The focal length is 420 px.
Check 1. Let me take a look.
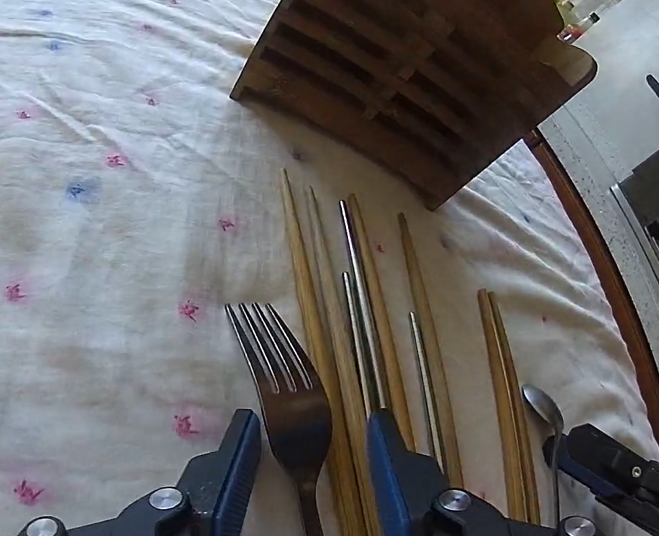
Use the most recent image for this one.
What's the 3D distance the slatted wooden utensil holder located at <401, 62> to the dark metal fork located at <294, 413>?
around 16.4 cm
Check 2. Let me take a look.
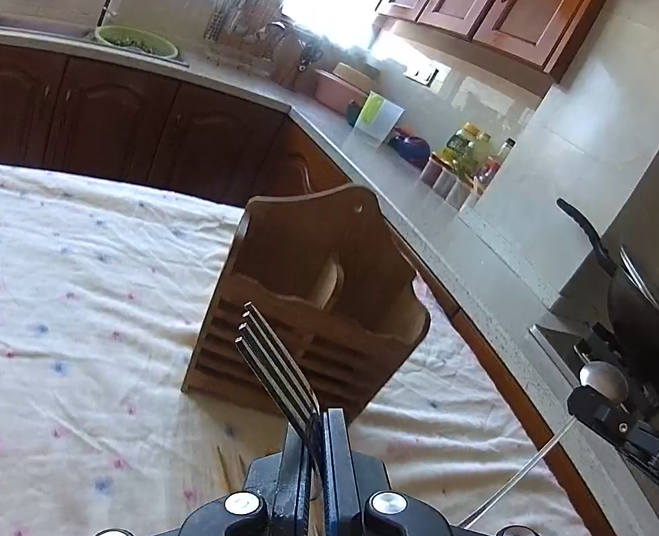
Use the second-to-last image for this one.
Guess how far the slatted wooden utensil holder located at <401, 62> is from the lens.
around 18.8 cm
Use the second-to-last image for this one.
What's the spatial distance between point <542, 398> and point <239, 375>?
around 17.9 cm
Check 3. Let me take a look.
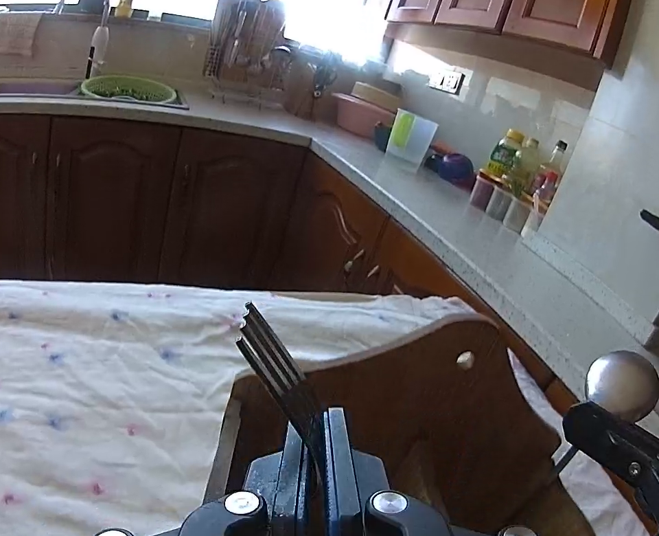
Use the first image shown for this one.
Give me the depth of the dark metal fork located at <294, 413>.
around 12.2 cm
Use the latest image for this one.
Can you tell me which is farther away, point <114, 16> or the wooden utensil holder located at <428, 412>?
point <114, 16>
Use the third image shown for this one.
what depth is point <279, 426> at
around 13.5 cm
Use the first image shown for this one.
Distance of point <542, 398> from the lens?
around 21.4 cm
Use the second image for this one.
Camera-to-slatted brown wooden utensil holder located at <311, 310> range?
around 27.2 cm
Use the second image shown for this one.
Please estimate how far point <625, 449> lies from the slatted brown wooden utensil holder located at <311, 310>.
around 21.1 cm
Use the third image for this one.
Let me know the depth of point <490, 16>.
around 90.3 cm
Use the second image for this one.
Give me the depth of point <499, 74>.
around 128.0 cm
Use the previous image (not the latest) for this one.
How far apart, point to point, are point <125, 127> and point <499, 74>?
around 122.3 cm
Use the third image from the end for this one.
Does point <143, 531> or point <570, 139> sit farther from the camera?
point <570, 139>
